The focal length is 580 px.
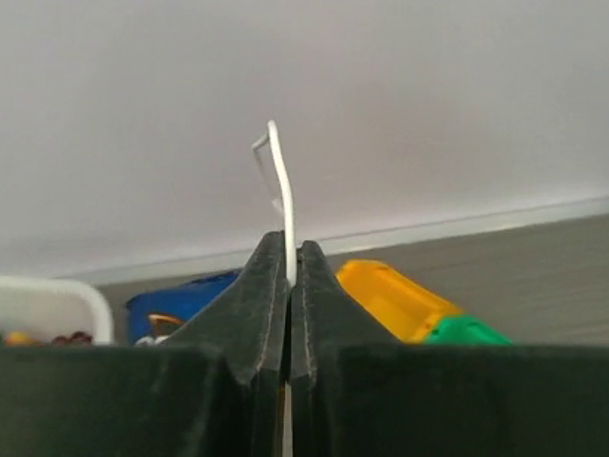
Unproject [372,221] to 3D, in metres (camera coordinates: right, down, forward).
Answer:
(0.089, -0.010, 0.767)

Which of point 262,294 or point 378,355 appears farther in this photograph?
point 262,294

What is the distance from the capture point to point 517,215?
29.03 inches

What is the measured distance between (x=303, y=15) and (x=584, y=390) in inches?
21.42

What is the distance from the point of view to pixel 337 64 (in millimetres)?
578

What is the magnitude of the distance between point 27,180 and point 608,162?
2.300 ft

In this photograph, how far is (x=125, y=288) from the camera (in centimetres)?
80.7

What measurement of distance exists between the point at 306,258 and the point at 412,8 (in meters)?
0.468

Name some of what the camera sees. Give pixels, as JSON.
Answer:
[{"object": "white cable", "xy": [281, 174]}]

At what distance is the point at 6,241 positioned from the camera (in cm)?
79.1

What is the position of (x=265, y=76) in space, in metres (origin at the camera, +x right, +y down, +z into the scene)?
(-0.040, -0.157, 0.588)

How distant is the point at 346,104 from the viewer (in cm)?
61.7

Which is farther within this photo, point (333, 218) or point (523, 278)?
point (333, 218)

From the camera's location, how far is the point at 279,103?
2.019 ft

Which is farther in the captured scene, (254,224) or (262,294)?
(254,224)

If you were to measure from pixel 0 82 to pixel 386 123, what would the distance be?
0.412m

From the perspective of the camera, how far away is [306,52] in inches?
22.30

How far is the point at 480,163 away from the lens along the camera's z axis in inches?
27.14
